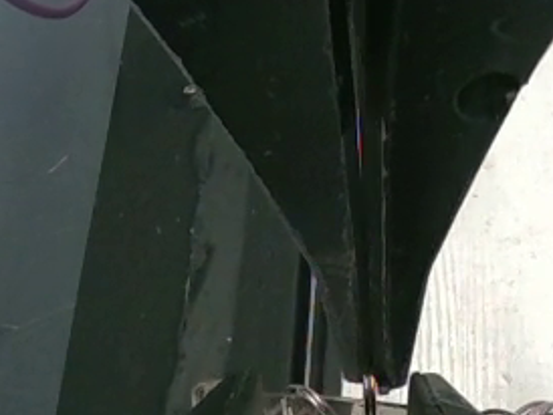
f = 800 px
Prompt: How far from the camera would you say the point at column 170, row 95 is in mm? A rough figure will do.
Response: 482

Prompt: Find the distance between the point at column 239, row 258 and the camera. In mm, please. A rough figure will do.
Response: 410

Prompt: the camera and the point at column 158, row 413 more than 200 millimeters apart? Answer yes or no.
Response: yes

Prompt: If I'm looking through this camera, how far away is the point at column 114, row 266 in mm? A rough figure will do.
Response: 444

Prompt: how far away is the point at column 170, row 95 from the point at column 140, row 319
In mm, please. A rough figure will do.
Response: 138

